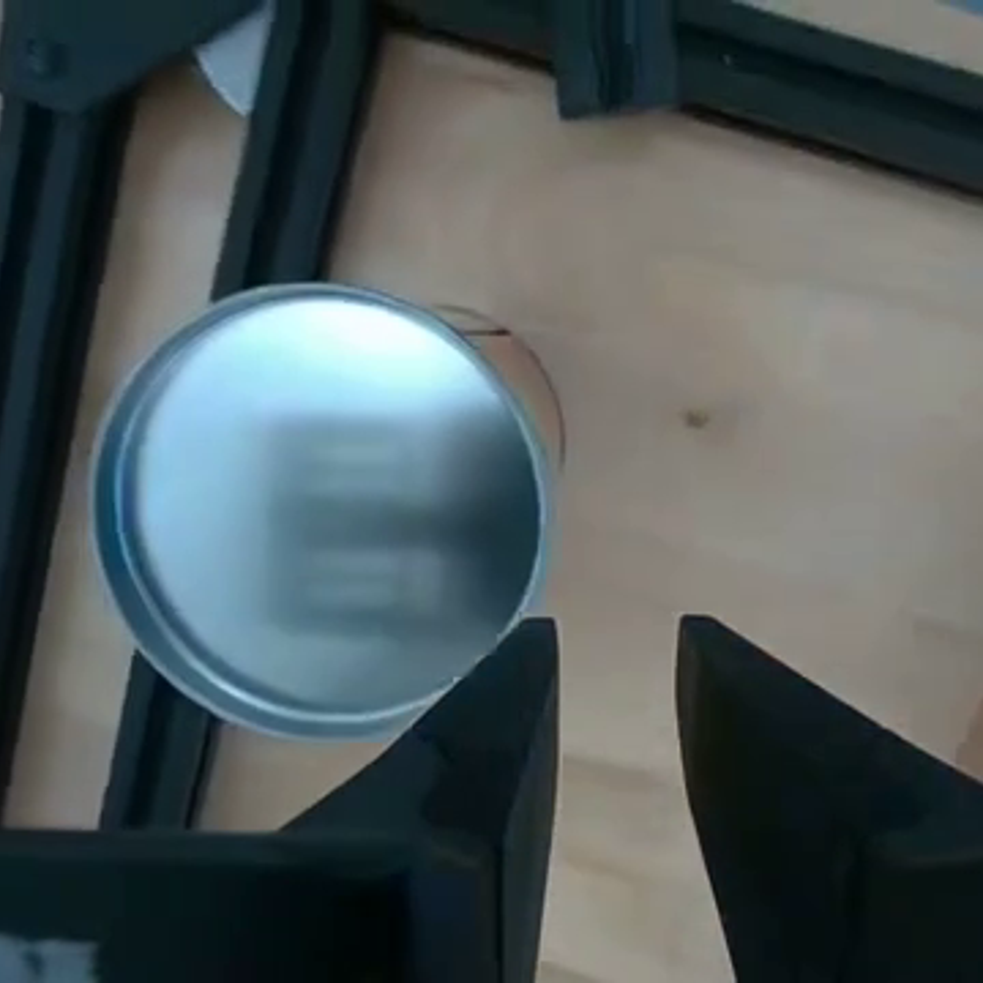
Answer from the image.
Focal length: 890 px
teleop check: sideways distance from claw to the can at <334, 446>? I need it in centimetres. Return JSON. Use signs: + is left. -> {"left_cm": 3.8}
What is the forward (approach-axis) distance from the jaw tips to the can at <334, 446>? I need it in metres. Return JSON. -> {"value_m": 0.026}
